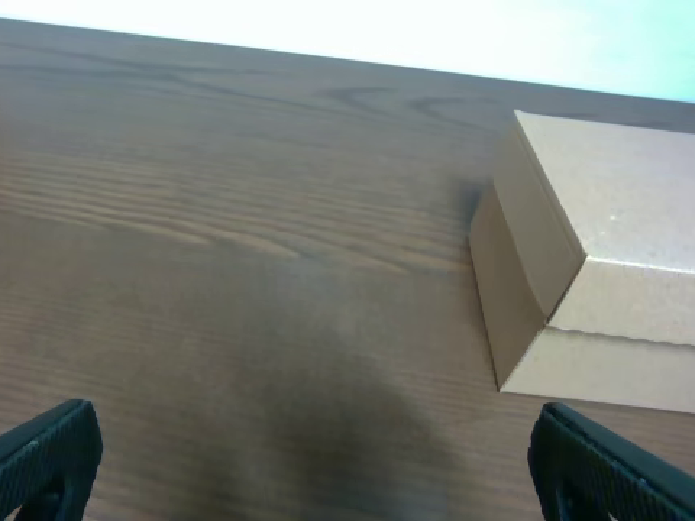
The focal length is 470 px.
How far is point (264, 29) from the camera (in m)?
0.565
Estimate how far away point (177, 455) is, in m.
0.223
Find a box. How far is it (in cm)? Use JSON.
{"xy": [621, 233], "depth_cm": 19.7}
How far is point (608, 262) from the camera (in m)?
0.185
